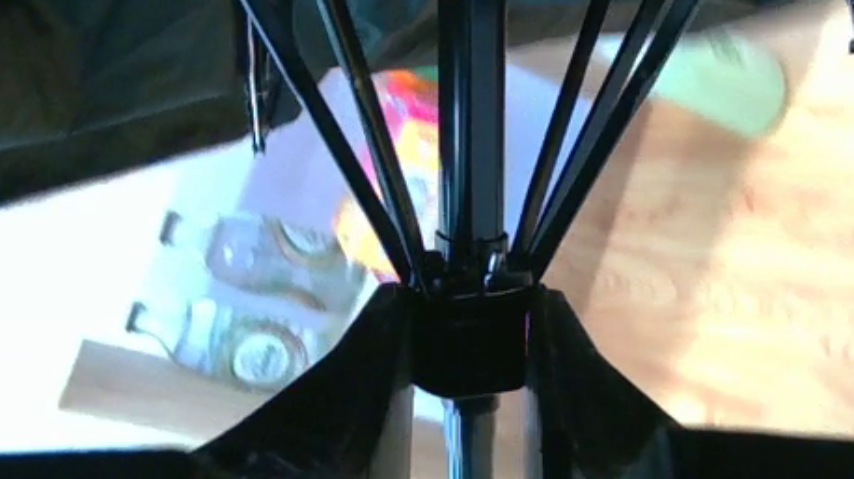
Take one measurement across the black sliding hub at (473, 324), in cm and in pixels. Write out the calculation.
Real size ≈ 1.9 cm
Edges: (470, 397), (475, 281)
Apparent size = √((475 − 470)² + (397 − 281)²) = 116 px
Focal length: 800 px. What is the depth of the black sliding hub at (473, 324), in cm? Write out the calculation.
Distance = focal length × real size ÷ apparent size = 800 × 1.9 ÷ 116 = 13.1 cm
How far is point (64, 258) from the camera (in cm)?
73.8
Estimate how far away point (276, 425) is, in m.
0.082
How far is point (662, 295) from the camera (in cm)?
66.8
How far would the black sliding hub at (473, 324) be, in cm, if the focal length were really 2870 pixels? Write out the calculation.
Distance = focal length × real size ÷ apparent size = 2870 × 1.9 ÷ 116 = 47.0 cm
